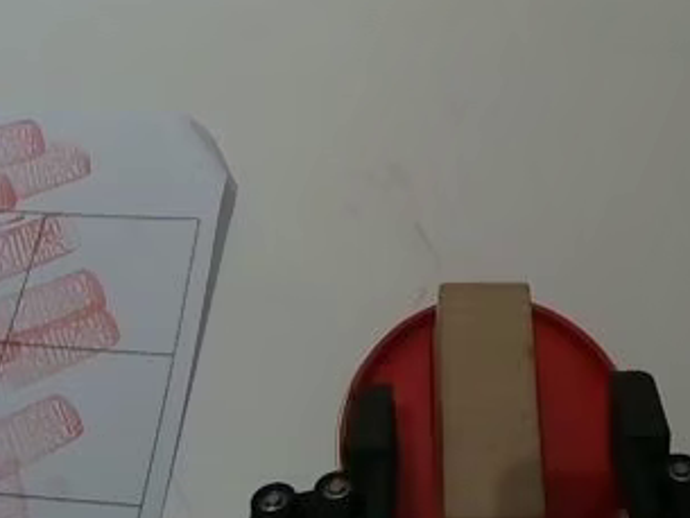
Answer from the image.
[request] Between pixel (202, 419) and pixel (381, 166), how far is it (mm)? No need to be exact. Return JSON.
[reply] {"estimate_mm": 84}
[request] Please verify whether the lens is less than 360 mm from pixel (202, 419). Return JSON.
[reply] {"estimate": true}
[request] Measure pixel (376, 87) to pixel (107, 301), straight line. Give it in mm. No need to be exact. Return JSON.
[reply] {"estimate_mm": 96}
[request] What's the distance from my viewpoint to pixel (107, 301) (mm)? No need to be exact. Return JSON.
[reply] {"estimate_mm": 241}
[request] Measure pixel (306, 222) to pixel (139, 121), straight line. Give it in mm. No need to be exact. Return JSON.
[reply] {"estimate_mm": 56}
